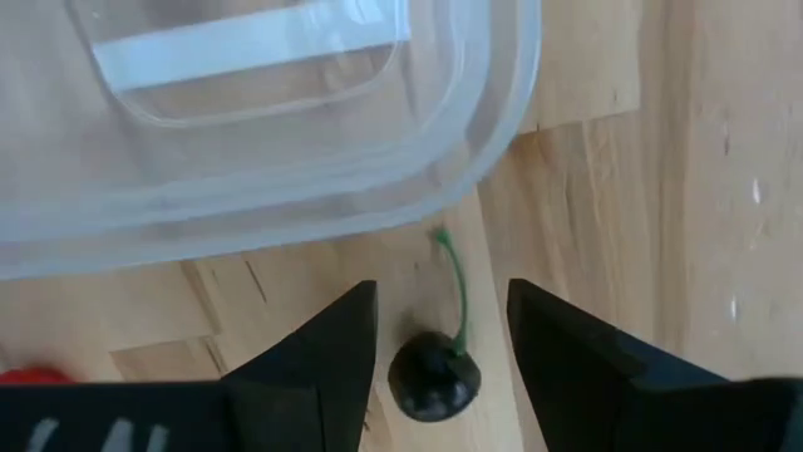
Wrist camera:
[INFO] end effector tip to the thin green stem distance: 2 centimeters
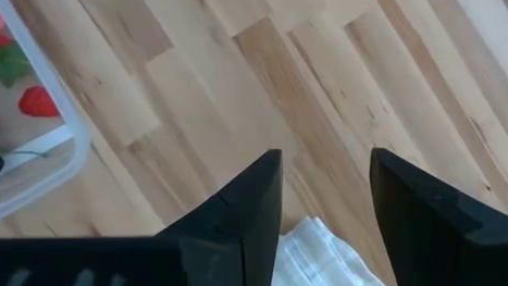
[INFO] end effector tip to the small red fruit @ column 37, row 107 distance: 26 centimeters
